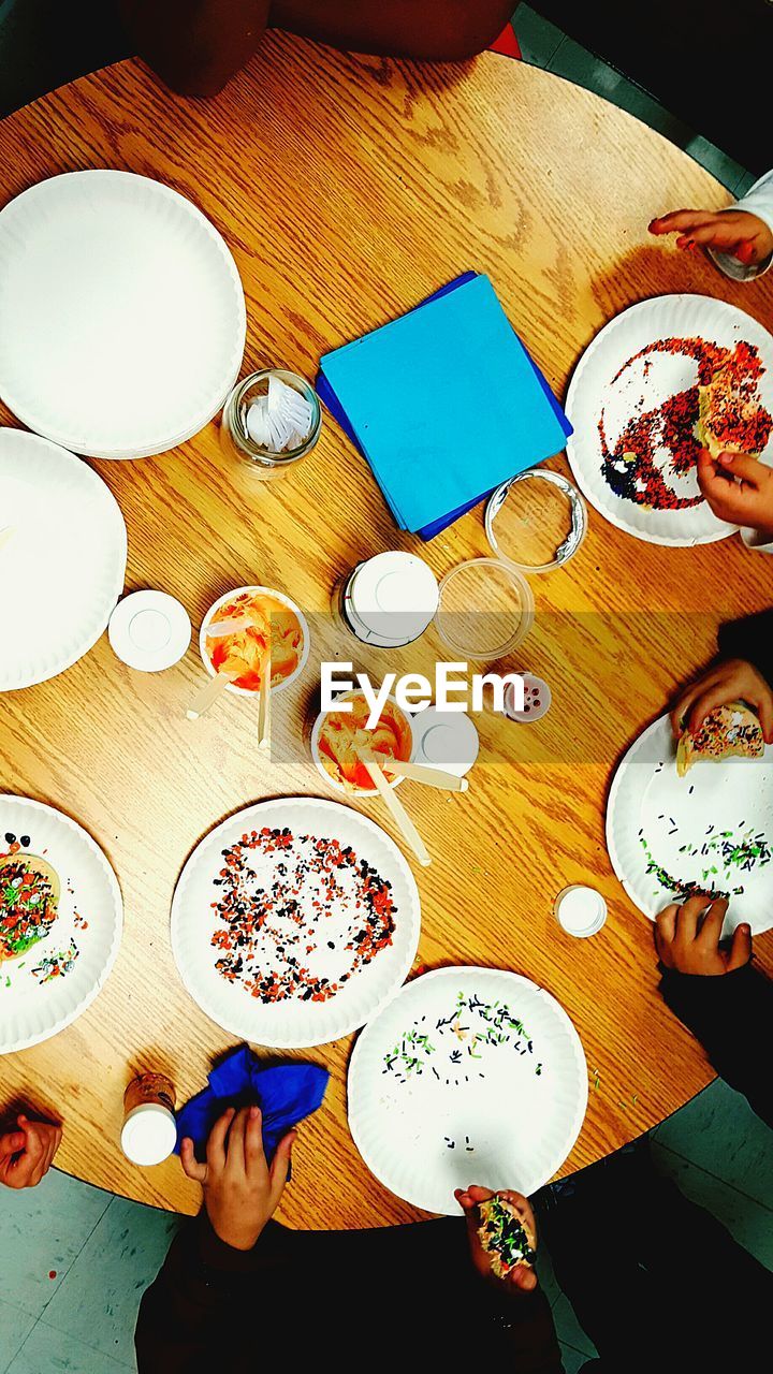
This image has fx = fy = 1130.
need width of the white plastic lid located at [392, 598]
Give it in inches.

3.3 inches

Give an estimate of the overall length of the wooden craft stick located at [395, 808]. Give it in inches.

4.4 inches

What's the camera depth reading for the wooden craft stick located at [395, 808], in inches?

37.6 inches

